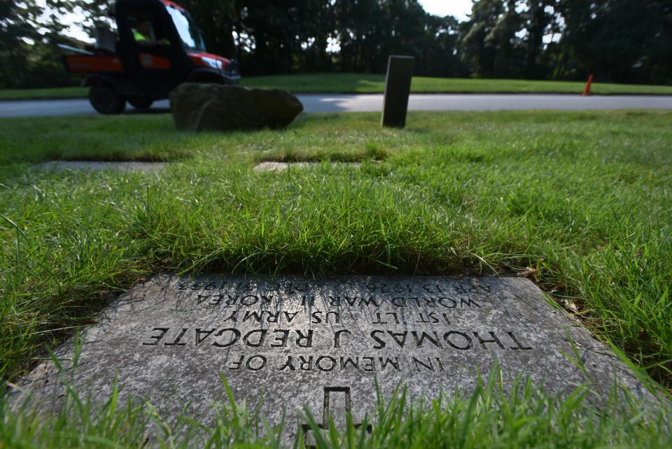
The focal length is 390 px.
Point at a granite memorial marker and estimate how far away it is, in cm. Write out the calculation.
Location: (323, 342)
Opposite edges: (24, 380), (604, 346)
Size in the image = √((604 − 24)² + (380 − 346)²) = 581 px
Actual size ≈ 58.0 cm
Depth = focal length × actual size ÷ size in the image = 390 × 58.0 ÷ 581 = 38.9 cm
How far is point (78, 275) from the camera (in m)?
0.465
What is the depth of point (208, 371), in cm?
35.6
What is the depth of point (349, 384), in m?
0.347
